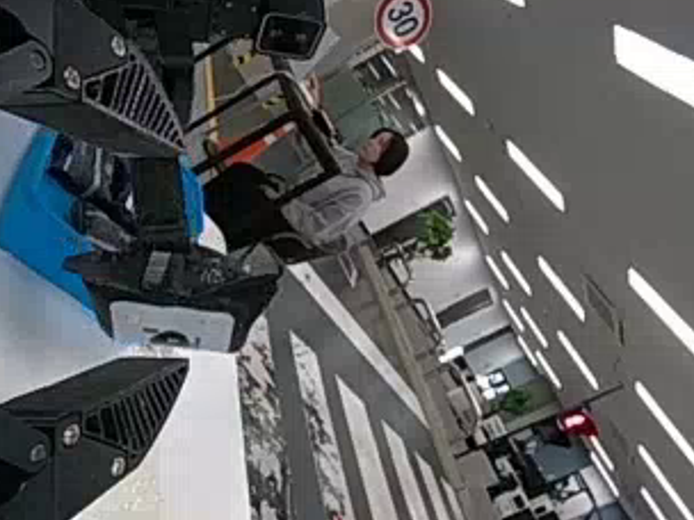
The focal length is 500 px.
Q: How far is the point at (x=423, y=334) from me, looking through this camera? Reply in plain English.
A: Approximately 26.3 feet.
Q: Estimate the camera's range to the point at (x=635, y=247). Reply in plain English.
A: Looks like 14.0 feet.
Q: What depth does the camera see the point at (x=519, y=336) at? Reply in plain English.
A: 29.3 feet, roughly.
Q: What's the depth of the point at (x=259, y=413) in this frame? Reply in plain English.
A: It's roughly 8.1 feet from the lens.
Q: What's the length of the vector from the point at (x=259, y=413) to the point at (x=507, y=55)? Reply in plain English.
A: Roughly 13.8 feet.
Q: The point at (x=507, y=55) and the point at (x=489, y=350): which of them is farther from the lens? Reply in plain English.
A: The point at (x=489, y=350) is further away.
